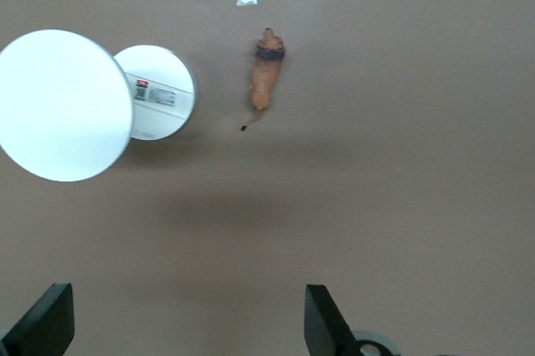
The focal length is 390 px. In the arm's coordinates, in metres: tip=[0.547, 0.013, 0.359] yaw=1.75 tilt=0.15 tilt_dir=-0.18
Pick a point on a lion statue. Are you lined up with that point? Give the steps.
Lion statue: pixel (266, 78)
Spot straight below the gripper: (222, 128)
Error right in the picture: about 0.054 m
Error up in the picture: about 0.067 m
Picture right, in the arm's axes = (cos(yaw), sin(yaw)) = (cos(1.75), sin(1.75)) = (-0.178, 0.984)
Picture up, in the arm's axes = (-sin(yaw), cos(yaw)) = (-0.984, -0.178)
Move = error right * picture right + error up * picture up = 0.054 * (-0.178, 0.984) + 0.067 * (-0.984, -0.178) = (-0.076, 0.041) m
Target = tip + move = (0.547, 0.013) + (-0.076, 0.041) = (0.471, 0.054) m
Distance to move = sqrt((-0.076)^2 + 0.041^2) = 0.086 m
Lined up (within 0.02 m)? 0.086 >= 0.02, so no
